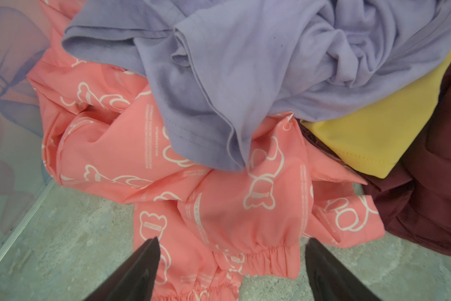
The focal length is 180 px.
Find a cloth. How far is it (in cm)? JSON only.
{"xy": [227, 222], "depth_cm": 14.3}
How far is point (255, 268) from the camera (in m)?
0.151
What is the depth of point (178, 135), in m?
0.134
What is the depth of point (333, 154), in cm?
19.9
